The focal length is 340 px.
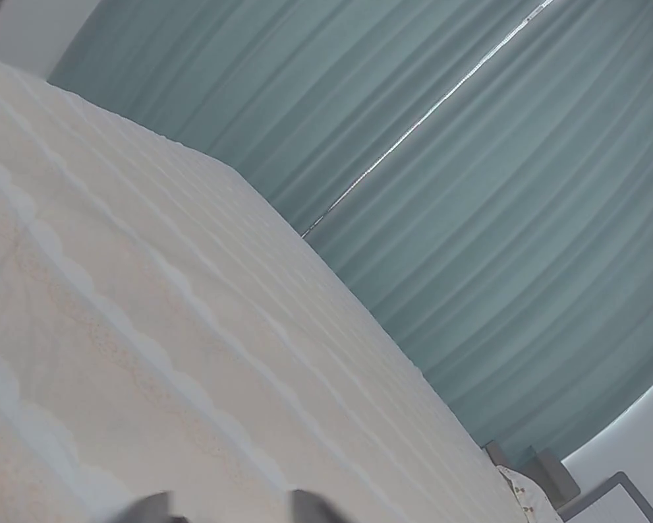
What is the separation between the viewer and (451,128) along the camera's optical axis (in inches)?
53.90

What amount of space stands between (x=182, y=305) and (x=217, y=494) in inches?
4.97

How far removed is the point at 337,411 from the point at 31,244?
26.4 centimetres

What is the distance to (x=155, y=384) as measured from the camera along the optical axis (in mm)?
133

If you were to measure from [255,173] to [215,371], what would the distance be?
133.9 cm

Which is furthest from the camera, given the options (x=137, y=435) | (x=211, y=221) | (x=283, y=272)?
(x=283, y=272)

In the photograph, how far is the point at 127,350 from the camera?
5.27 inches

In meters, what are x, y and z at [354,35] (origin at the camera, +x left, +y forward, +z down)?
(-0.158, 1.348, -0.935)

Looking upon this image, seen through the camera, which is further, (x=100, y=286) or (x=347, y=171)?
(x=347, y=171)

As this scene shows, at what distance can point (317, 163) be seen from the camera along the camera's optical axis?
1.41 meters

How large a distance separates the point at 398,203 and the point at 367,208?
12.5cm

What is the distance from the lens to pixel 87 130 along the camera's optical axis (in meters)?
0.32

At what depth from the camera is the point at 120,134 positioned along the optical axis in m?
0.41

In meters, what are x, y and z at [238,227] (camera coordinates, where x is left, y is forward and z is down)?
(0.133, 0.519, -0.055)

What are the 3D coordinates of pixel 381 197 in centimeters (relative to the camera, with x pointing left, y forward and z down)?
(-22.1, 141.0, -25.6)

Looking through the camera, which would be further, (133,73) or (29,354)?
(133,73)

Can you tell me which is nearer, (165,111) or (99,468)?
(99,468)

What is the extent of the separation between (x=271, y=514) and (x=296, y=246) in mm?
736

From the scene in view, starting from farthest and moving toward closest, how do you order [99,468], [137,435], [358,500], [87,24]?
[87,24]
[358,500]
[137,435]
[99,468]

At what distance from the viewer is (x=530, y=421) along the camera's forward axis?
1.47 meters

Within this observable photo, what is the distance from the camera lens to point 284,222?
105.8 cm

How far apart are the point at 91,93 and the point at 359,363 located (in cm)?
184.3

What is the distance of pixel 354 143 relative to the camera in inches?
54.90
